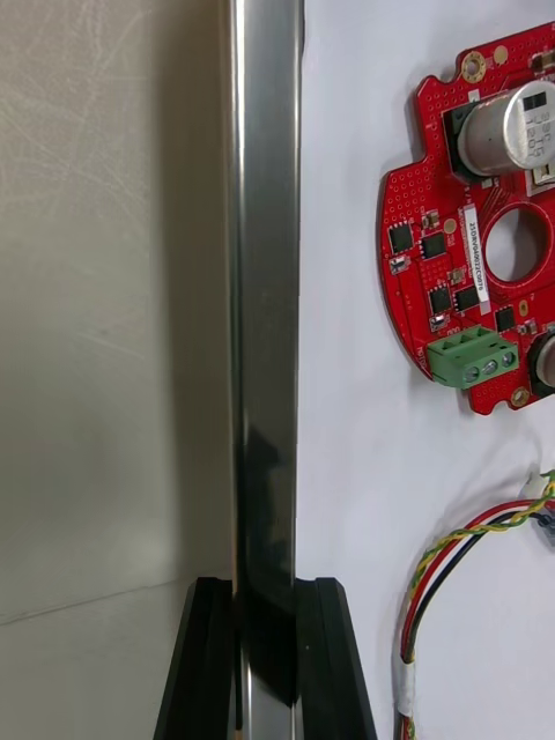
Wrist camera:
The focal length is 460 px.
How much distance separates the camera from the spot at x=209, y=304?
0.106 metres

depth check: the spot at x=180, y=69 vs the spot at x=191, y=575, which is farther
the spot at x=191, y=575

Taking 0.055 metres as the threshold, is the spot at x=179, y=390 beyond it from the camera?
yep

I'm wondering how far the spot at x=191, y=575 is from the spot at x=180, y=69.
0.120 metres

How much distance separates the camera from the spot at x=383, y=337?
0.125 metres

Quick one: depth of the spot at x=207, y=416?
0.112 metres

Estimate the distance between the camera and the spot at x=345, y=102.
0.107 metres

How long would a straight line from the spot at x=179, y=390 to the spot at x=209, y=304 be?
0.021 metres

